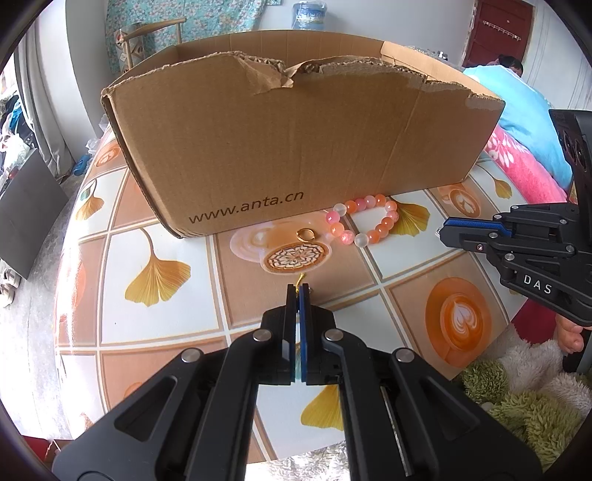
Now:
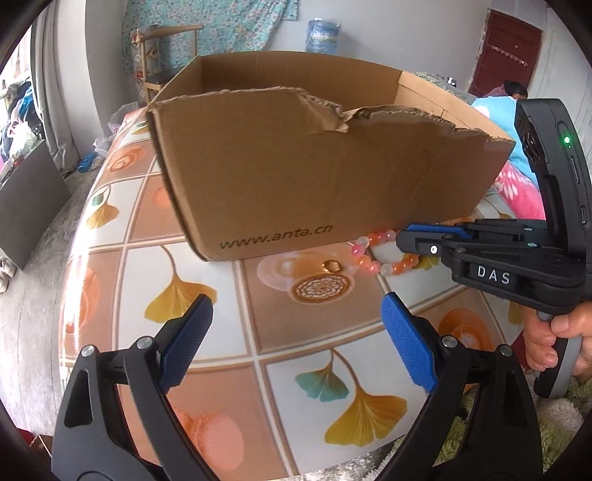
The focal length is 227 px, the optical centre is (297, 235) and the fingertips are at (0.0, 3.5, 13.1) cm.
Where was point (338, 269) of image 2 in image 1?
[313, 237]
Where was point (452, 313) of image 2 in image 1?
[444, 282]
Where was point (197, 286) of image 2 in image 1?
[172, 264]
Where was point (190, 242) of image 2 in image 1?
[161, 220]
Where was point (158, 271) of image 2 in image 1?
[138, 252]
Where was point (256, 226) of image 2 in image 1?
[222, 197]
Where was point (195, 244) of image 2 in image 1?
[165, 221]
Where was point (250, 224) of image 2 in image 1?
[216, 196]
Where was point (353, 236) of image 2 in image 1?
[330, 203]
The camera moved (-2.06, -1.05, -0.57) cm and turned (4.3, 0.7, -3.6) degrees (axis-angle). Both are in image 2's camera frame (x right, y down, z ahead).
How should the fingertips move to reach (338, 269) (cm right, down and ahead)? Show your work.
In image 1: (313, 237)
Lens distortion: small
With the camera's turn undone = (313, 237) rotated by (-4.3, -0.7, 3.6) degrees = (310, 255)
Parallax in x = 310 - 338 = -28 px
Pixels from centre = 310 - 297 = 13 px
Depth = (focal length · move right - pixels from centre · move ahead) / parallax = (227 · (-2.06) - 13 · (-0.57)) / (-28) = (-467.62 - (-7.41)) / (-28) = -460.21 / (-28) = 16.4 cm
Right of the camera = (x - centre x) · depth / focal length = (338 - 297) · 16.4 / 227 = 3.0 cm
Down from the camera = (y - centre y) · depth / focal length = (269 - 235) · 16.4 / 227 = 2.5 cm
From the fingertips = (right, down, depth) - fingertips = (3.0, 2.5, 16.4) - (0.0, 3.5, 13.1) = (3.0, -1.0, 3.3) cm
Between the fingers? no
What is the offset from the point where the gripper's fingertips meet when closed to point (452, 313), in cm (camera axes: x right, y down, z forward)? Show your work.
In image 1: (444, 282)
Lens distortion: too large to triangulate
Estimated depth ≈ 14.3 cm
Right of the camera ≈ 12.4 cm
Down from the camera ≈ 6.2 cm
From the fingertips = (right, down, depth) - fingertips = (12.4, 6.2, 14.3) - (0.0, 3.5, 13.1) = (12.4, 2.7, 1.2) cm
Between the fingers? no
